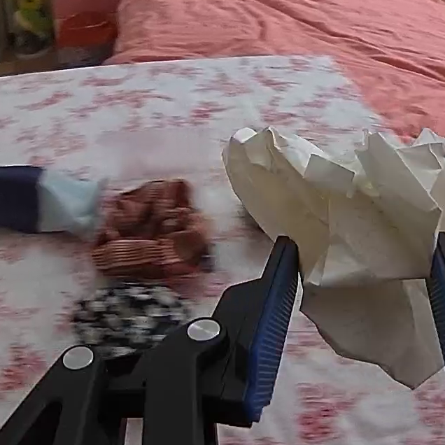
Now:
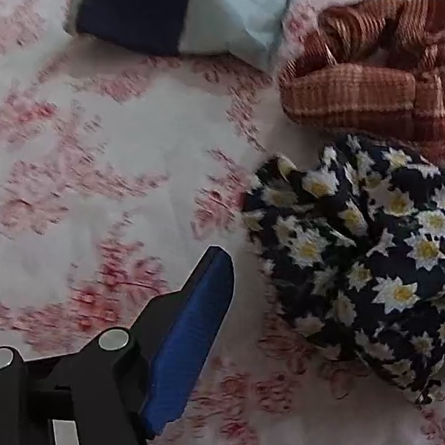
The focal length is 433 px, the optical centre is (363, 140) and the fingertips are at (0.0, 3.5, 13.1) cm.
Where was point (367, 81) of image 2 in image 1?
[129, 248]
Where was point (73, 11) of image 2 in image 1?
out of view
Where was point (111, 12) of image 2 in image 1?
out of view
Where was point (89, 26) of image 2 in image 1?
out of view
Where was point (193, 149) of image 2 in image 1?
[52, 291]
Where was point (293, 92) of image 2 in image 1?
[95, 257]
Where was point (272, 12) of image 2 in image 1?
[88, 202]
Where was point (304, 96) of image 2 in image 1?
[100, 259]
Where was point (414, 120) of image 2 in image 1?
[157, 267]
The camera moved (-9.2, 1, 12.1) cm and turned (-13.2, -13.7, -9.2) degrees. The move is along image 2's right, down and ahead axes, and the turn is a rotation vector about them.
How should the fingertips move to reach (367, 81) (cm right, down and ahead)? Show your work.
In image 1: (129, 248)
Lens distortion: too large to triangulate
Depth by eye ≈ 15.0 cm
Right of the camera = (x - centre x) · depth / focal length = (367 - 363) · 15.0 / 433 = 0.1 cm
Down from the camera = (y - centre y) · depth / focal length = (81 - 140) · 15.0 / 433 = -2.0 cm
Offset = (right, down, depth) - fingertips = (0.1, -2.0, 15.0) - (0.0, 3.5, 13.1) = (0.1, -5.5, 1.9) cm
Is that point where the fingertips would close? no
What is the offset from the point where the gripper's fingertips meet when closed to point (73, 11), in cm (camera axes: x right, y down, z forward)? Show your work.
In image 1: out of view, so can't triangulate
Depth by eye ≈ 17.0 cm
Right of the camera ≈ -14.2 cm
Down from the camera ≈ -6.3 cm
Offset = (right, down, depth) - fingertips = (-14.2, -6.3, 17.0) - (0.0, 3.5, 13.1) = (-14.2, -9.8, 3.9) cm
Is that point where the fingertips would close? no
